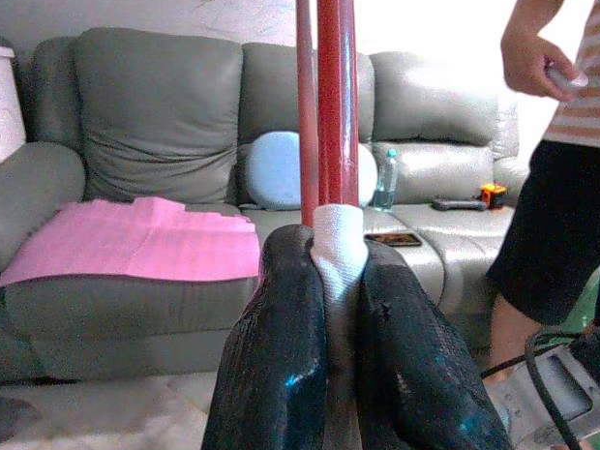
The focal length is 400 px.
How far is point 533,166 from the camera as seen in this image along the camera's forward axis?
0.886 metres

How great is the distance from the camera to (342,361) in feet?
0.247

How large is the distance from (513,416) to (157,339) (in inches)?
36.19

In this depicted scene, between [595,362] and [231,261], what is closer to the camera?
[595,362]

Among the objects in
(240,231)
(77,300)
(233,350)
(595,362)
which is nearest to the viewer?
(233,350)

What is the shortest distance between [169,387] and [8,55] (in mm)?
1067

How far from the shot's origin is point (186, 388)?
1.117 m

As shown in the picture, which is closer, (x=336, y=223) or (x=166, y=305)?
(x=336, y=223)

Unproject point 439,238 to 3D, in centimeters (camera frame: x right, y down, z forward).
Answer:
(42.1, 4.1, 116.8)

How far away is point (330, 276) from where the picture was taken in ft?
0.250

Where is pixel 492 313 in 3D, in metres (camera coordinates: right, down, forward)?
(0.553, 0.254, 1.111)

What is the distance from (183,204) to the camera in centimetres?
125.8

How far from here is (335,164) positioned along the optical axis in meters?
0.085

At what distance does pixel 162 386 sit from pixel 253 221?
54.8 centimetres

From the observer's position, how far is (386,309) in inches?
2.56

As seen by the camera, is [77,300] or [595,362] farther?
[77,300]

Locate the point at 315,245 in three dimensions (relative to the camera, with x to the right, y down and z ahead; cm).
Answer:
(0.3, 0.4, 8.1)

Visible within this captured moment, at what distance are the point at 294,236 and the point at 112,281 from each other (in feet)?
2.985

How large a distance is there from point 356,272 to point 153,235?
3.479 feet

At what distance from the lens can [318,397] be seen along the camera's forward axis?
59 millimetres

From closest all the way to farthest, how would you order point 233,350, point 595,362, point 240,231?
point 233,350 → point 595,362 → point 240,231

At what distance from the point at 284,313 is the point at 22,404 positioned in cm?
127.7

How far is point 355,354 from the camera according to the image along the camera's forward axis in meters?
0.076
